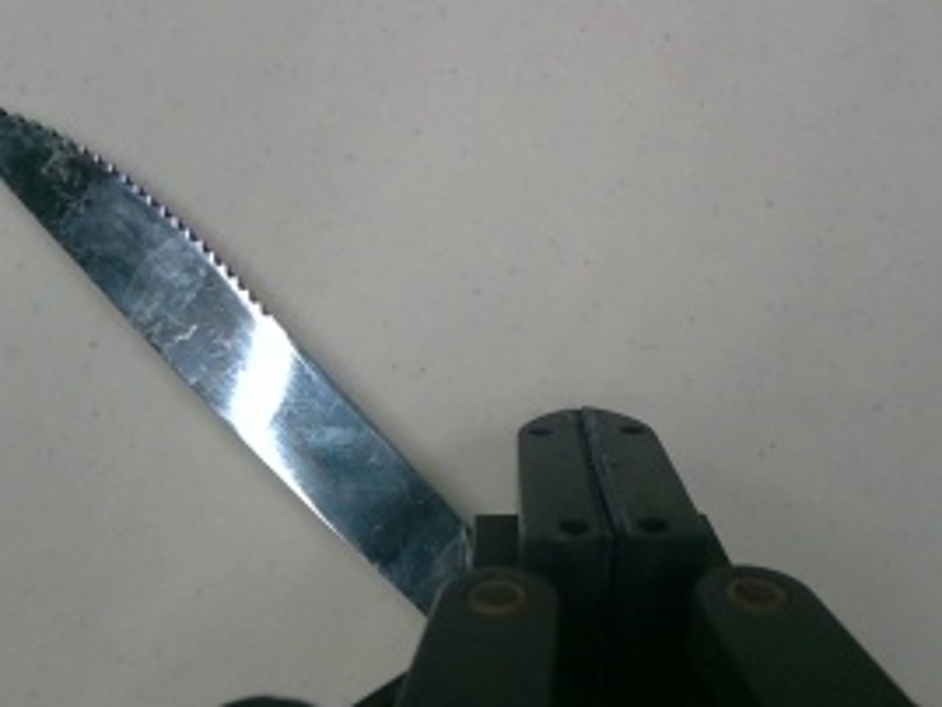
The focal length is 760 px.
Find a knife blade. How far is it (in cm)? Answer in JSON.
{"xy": [155, 271], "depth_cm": 10.9}
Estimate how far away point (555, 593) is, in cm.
6.9
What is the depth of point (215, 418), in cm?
10.9
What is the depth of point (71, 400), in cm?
10.7
